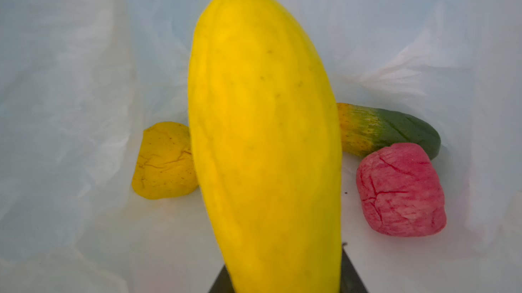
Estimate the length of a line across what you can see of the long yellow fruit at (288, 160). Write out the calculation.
Actual size ≈ 4.3 cm
Endpoints: (195, 166), (341, 158)
Apparent size = √((341 − 195)² + (166 − 158)²) = 146 px
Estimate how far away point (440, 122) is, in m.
0.258
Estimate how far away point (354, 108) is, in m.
0.258
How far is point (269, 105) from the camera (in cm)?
6.0
